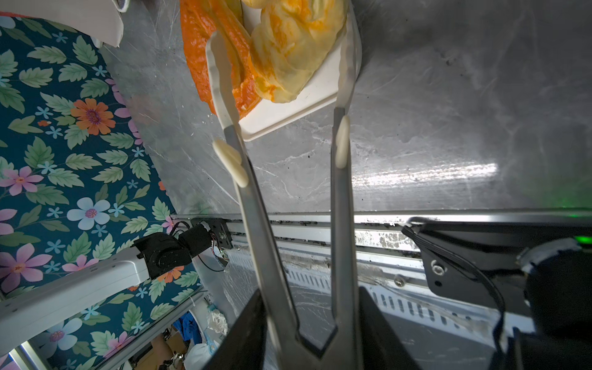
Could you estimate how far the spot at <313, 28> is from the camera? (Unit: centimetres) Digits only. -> 15.2
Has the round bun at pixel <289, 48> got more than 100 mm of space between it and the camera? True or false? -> true
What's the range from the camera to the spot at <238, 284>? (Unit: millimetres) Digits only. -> 548
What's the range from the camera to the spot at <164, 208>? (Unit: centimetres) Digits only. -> 74.5
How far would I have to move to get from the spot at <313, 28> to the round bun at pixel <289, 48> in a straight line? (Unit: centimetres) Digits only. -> 2.2
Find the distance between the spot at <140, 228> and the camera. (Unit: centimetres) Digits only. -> 69.3
